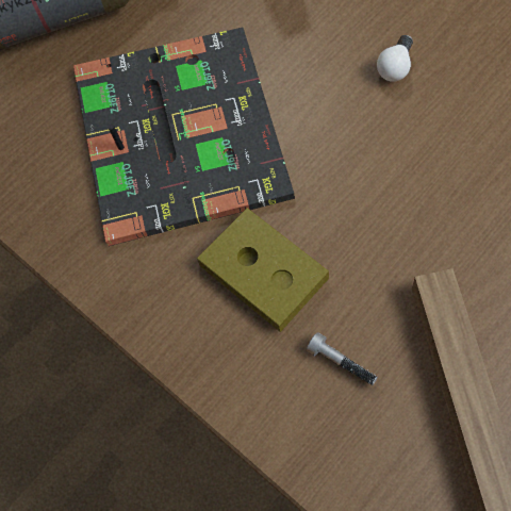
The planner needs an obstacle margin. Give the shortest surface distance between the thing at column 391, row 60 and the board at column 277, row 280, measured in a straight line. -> 0.16 m
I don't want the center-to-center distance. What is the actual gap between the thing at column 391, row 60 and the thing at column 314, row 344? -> 0.22 m
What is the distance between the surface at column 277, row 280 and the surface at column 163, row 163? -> 0.13 m
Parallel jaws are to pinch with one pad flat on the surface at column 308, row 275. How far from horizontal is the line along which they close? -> 90 degrees
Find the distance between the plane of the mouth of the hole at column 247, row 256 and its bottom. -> 0.01 m
